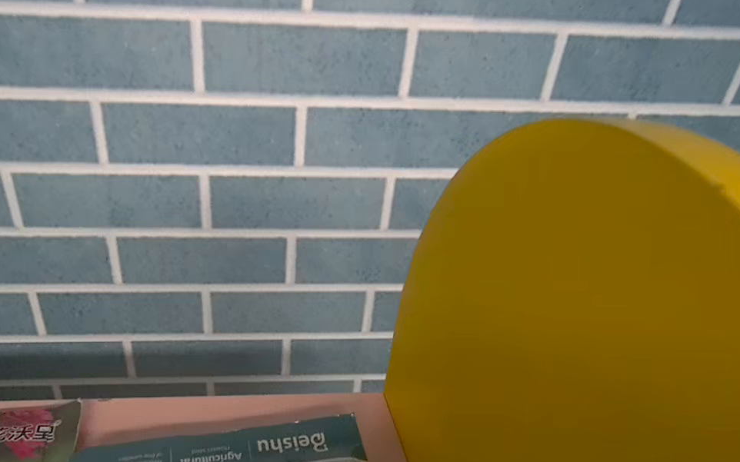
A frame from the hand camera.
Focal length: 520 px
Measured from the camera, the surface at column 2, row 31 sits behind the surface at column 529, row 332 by 16 centimeters.
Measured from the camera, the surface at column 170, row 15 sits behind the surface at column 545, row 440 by 18 centimeters.
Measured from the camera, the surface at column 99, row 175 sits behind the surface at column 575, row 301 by 21 centimeters.
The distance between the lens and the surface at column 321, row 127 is 34 centimeters.
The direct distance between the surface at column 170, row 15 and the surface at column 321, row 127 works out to 10 centimeters.
